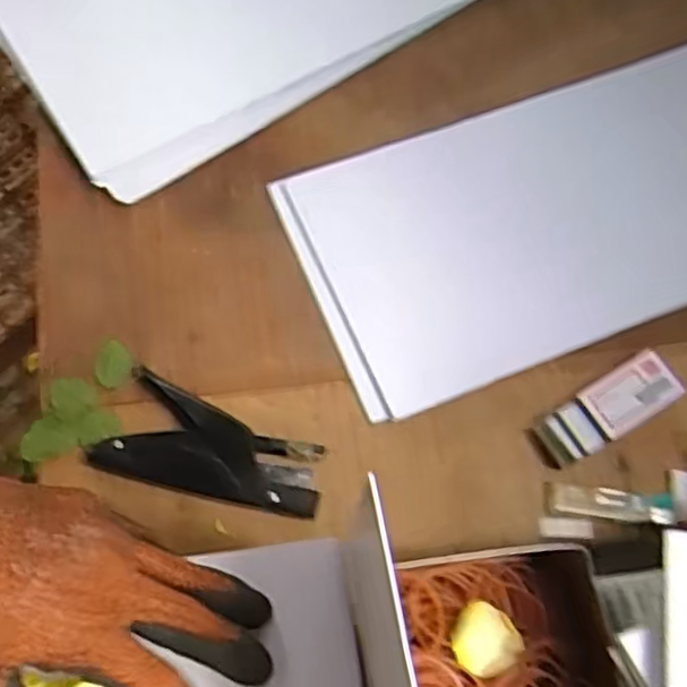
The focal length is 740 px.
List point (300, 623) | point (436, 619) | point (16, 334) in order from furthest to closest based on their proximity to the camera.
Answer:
point (16, 334) → point (436, 619) → point (300, 623)

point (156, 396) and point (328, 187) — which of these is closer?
point (156, 396)

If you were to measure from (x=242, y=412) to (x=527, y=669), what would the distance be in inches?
9.53

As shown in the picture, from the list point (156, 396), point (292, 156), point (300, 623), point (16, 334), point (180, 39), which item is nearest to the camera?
point (300, 623)

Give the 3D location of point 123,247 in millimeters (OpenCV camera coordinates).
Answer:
(-170, -74, 562)

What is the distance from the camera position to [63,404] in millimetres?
511

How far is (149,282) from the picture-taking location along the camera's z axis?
55.5 centimetres

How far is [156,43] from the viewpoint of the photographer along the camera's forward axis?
0.816 meters

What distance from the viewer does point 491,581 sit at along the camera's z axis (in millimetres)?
443

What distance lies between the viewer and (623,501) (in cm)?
51.4

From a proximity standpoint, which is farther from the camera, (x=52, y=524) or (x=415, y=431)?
(x=415, y=431)

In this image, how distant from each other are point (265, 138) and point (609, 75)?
0.294 metres

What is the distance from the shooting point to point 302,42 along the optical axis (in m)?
0.880

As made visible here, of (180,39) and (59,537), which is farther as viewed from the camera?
(180,39)

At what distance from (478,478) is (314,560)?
0.576ft

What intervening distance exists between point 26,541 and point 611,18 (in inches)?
25.81

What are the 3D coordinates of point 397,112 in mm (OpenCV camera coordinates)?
(45, -195, 630)

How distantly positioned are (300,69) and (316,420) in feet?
1.850

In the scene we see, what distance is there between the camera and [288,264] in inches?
22.07

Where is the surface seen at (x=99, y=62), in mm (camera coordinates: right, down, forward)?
(-275, -315, 818)

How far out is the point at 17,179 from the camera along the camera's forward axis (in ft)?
3.551

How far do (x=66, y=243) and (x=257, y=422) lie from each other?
0.208 m

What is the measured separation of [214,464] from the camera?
48.3 centimetres
